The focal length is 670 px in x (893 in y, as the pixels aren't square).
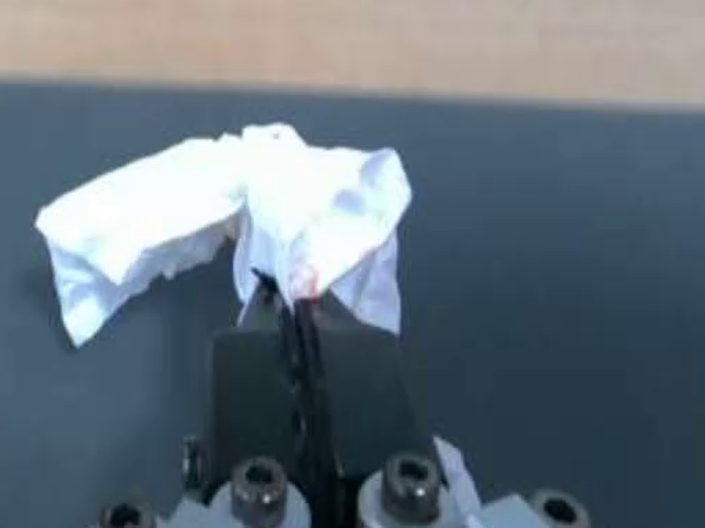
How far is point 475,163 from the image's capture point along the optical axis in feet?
0.640

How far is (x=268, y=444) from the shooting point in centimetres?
10.1

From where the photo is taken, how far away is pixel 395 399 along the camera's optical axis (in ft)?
0.361

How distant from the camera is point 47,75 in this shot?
0.184 m

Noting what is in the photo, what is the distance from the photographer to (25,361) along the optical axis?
13.6cm

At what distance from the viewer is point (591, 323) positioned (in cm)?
17.5

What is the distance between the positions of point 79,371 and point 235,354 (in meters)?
0.045

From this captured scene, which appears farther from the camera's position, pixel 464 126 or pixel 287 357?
pixel 464 126

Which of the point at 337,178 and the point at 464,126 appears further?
the point at 464,126

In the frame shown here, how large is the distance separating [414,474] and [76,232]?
0.084 metres

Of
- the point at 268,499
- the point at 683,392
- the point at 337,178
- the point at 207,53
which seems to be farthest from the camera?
the point at 207,53

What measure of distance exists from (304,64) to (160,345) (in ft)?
0.295

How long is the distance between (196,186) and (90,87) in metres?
0.055

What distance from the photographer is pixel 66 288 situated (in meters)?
0.140

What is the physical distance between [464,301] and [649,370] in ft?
0.148

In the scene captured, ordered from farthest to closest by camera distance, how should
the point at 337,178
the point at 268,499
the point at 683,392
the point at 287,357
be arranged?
the point at 683,392, the point at 337,178, the point at 287,357, the point at 268,499

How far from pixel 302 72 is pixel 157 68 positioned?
4.3 centimetres

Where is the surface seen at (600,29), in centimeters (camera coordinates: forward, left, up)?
(24.3, -8.0, 5.8)

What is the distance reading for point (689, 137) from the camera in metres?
0.220

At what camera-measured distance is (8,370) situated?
0.134 metres

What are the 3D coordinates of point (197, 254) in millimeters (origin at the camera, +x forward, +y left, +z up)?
(152, 36, 2)

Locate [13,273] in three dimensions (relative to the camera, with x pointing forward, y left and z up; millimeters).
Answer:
(145, 79, -1)
